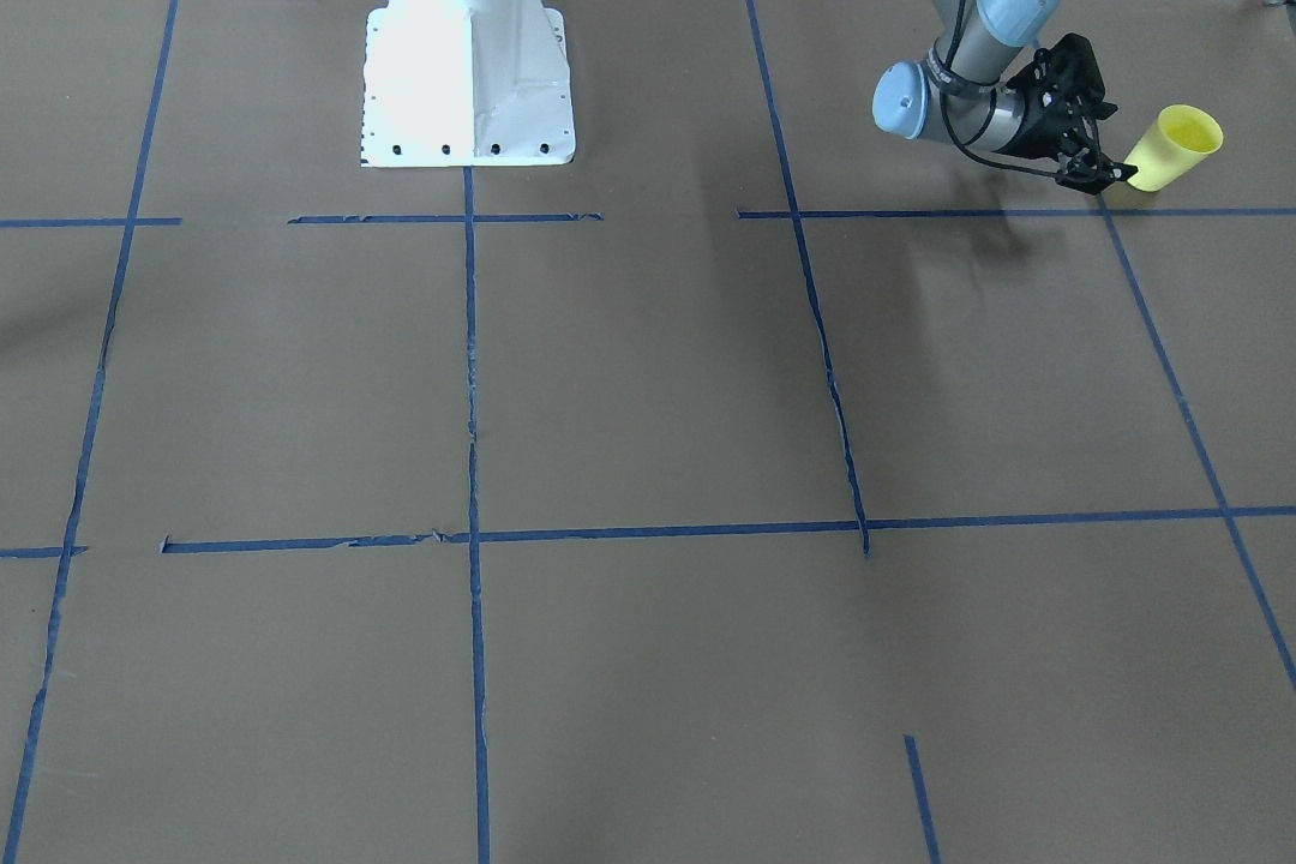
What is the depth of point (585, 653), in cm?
79.1
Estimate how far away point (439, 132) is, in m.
1.029
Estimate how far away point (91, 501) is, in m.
0.836
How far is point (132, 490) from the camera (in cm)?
83.9
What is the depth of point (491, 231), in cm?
99.3
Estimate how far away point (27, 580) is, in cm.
80.1
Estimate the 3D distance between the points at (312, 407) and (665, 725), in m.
0.481
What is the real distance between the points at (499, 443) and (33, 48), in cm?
82.3
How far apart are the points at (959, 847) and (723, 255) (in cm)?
65.7
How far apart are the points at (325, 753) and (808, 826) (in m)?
0.438
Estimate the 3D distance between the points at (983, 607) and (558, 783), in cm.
45.7
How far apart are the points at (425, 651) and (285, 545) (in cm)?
17.7
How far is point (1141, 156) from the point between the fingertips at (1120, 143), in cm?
7.0
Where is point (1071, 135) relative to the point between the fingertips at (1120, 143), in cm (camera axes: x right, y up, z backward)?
-8.4, -0.4, 3.9
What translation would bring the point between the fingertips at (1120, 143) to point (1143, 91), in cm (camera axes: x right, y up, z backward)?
13.2, 12.1, -14.1
